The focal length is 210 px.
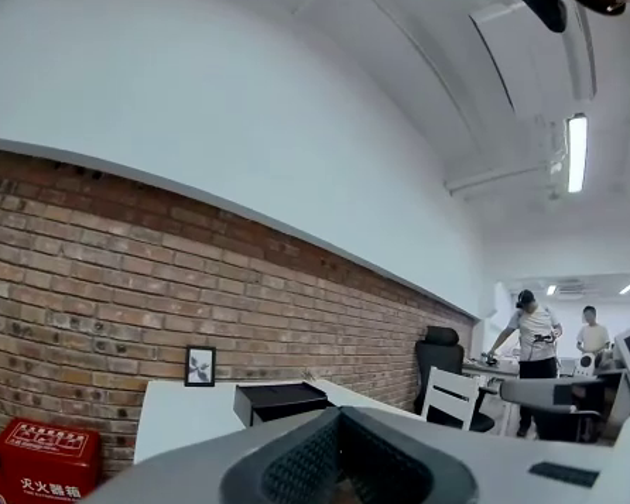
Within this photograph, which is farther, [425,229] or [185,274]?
[425,229]

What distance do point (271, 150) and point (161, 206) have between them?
49.4 cm

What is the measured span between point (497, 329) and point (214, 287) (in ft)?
13.96

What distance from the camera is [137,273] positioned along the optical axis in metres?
0.64

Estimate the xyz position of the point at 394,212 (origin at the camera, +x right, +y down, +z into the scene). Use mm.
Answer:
(534, -282, 1405)

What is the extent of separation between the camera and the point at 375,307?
1318 mm

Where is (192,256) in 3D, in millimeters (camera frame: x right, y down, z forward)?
(-466, 2, 772)

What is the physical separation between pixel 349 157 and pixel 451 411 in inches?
60.11

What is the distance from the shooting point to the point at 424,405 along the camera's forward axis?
37.94 inches

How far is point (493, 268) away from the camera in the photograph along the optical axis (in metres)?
2.78

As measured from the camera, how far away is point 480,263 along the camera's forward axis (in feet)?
9.31

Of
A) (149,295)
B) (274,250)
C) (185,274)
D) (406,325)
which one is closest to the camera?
(149,295)

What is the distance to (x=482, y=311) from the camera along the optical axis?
2.64 metres

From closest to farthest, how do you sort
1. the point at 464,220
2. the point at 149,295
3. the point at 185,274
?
the point at 149,295 < the point at 185,274 < the point at 464,220

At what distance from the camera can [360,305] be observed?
1247 mm

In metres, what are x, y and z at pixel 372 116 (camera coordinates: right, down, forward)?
(0.396, -1.020, 1.473)

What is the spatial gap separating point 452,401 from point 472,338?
252.7cm

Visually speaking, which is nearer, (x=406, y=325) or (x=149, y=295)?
(x=149, y=295)

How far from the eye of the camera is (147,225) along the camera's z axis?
0.70 metres

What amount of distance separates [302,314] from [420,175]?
162.2cm

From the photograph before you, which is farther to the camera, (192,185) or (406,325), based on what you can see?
(406,325)

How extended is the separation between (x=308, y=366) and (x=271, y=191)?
2.701 ft

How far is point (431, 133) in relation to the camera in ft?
6.63
